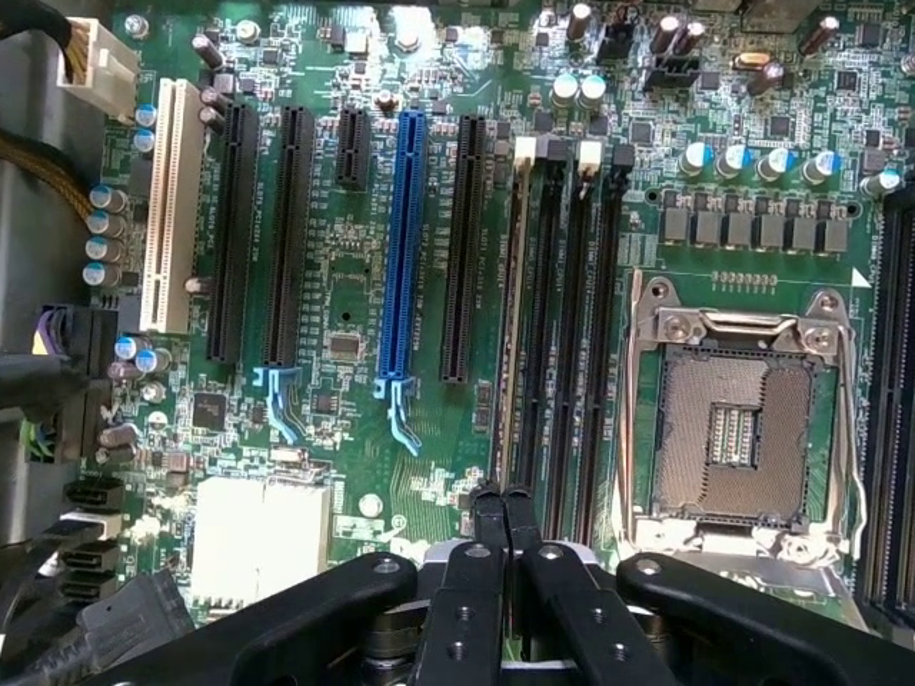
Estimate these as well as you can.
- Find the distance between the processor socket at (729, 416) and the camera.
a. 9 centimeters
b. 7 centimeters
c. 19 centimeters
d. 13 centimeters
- c
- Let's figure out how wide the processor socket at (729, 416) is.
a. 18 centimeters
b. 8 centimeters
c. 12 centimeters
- b
